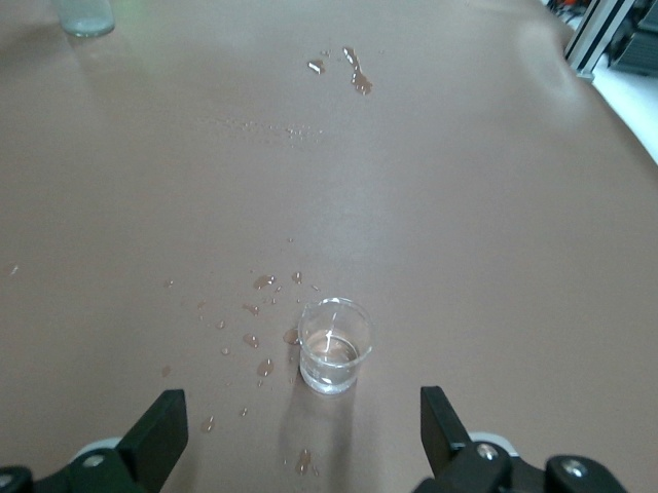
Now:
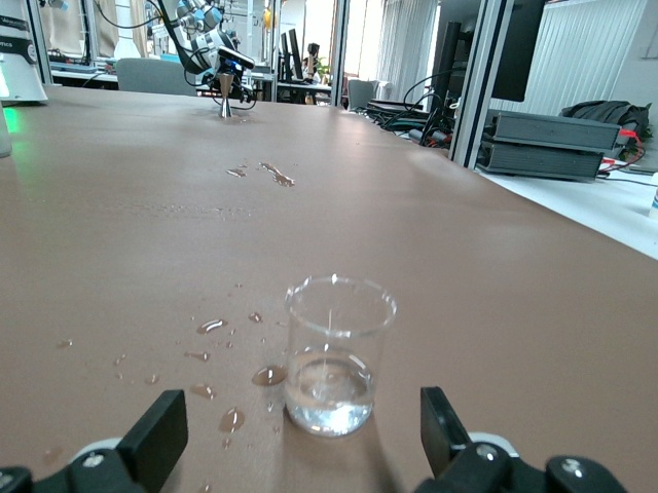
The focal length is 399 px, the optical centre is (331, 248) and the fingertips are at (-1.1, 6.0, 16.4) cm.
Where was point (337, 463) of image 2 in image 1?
[323, 413]
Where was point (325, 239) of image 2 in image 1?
[378, 187]
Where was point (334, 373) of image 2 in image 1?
[334, 348]
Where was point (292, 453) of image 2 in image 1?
[296, 399]
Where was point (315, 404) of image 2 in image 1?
[317, 369]
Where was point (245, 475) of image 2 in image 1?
[267, 408]
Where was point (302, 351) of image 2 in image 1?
[315, 335]
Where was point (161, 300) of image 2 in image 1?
[232, 249]
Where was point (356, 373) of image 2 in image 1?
[350, 351]
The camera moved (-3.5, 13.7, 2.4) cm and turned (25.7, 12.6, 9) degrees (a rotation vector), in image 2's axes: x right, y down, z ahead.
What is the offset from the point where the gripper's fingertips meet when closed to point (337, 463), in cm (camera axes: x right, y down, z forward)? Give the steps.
Same point in image 1: (323, 413)
Lens distortion: small
Corrected for the turn = (323, 413) rotated by (-25.7, -12.6, -9) degrees = (267, 711)
Disparity in y = 711 - 463 = 248 px
Pixels from centre = 711 - 248 = 463 px
Depth = (focal length × move down - pixels from centre × move ahead) / disparity = (399 × 13.7 - 463 × 2.4) / 248 = (5466.3 - 1111.2) / 248 = 4355.1 / 248 = 17.6 cm
Right of the camera = (x - centre x) × depth / focal length = (337 - 331) × 17.6 / 399 = 0.3 cm
Down from the camera = (y - centre y) × depth / focal length = (463 - 248) × 17.6 / 399 = 9.5 cm
Offset = (right, down, depth) - fingertips = (0.3, 9.5, 17.6) - (-1.1, 6.0, 16.4) = (1.4, 3.5, 1.2) cm
Between the fingers? no
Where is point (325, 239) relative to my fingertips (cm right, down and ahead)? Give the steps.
Same point in image 1: (378, 187)
Lens distortion: small
Corrected for the turn = (378, 187) rotated by (-25.7, -12.6, -9) degrees = (293, 370)
Disparity in y = 370 - 239 = 131 px
Pixels from centre = 370 - 248 = 122 px
Depth = (focal length × move down - pixels from centre × move ahead) / disparity = (399 × 13.7 - 122 × 2.4) / 131 = (5466.3 - 292.8) / 131 = 5173.5 / 131 = 39.5 cm
Right of the camera = (x - centre x) × depth / focal length = (325 - 331) × 39.5 / 399 = -0.6 cm
Down from the camera = (y - centre y) × depth / focal length = (239 - 248) × 39.5 / 399 = -0.9 cm
Offset = (right, down, depth) - fingertips = (-0.6, -0.9, 39.5) - (-1.1, 6.0, 16.4) = (0.5, -6.9, 23.1) cm
Between the fingers? no
